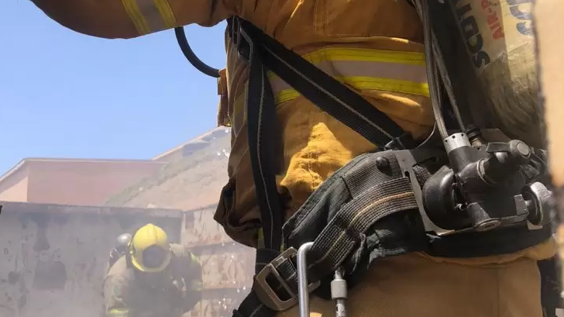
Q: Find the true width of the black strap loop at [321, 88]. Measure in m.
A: ~0.05 meters.
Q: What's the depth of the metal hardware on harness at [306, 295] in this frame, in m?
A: ~1.25 meters.
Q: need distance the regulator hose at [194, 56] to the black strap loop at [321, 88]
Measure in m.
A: ~0.42 meters.
